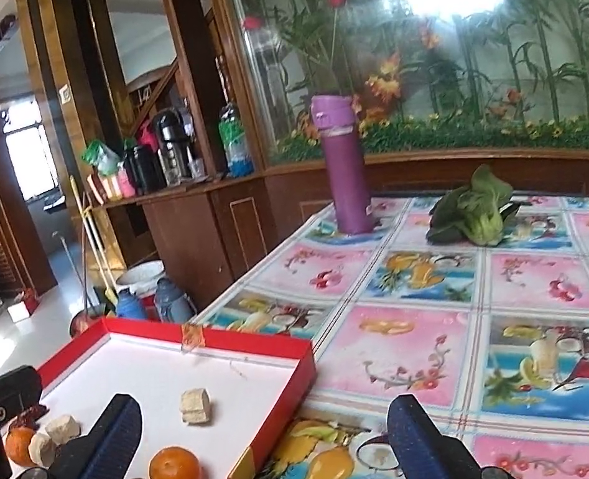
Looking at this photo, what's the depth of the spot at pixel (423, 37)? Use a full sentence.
From the lens, the spot at pixel (423, 37) is about 1.204 metres away.
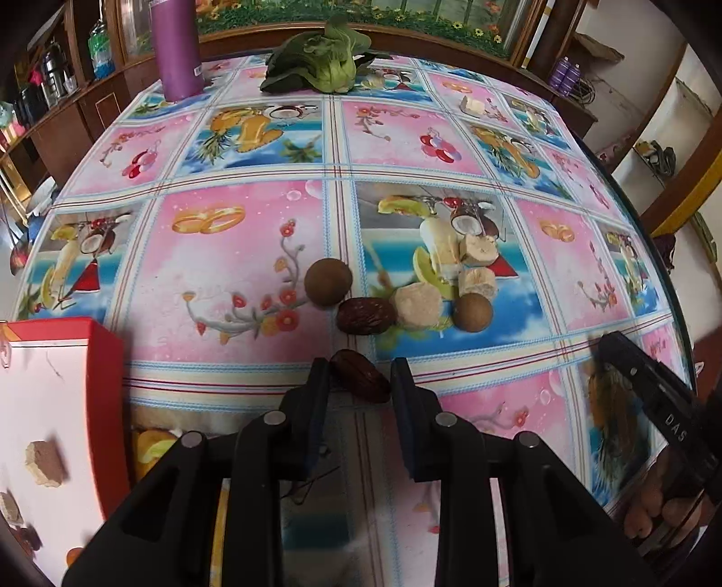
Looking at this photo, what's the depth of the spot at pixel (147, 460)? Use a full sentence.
From the lens, the spot at pixel (147, 460) is about 0.090 metres away.
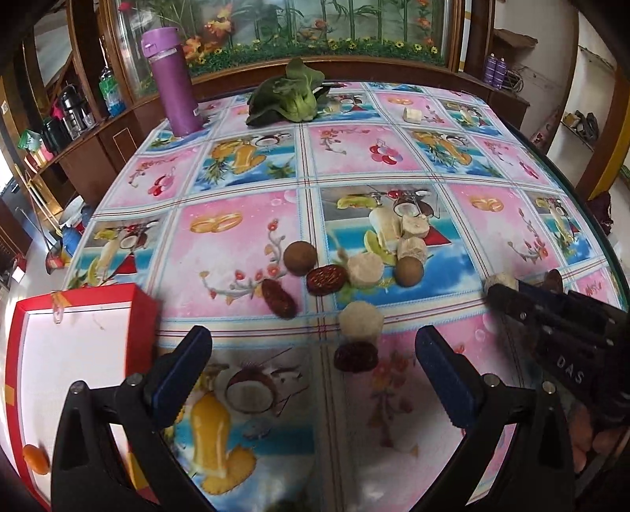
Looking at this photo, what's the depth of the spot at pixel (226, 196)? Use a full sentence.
From the lens, the spot at pixel (226, 196) is about 0.234 metres away.
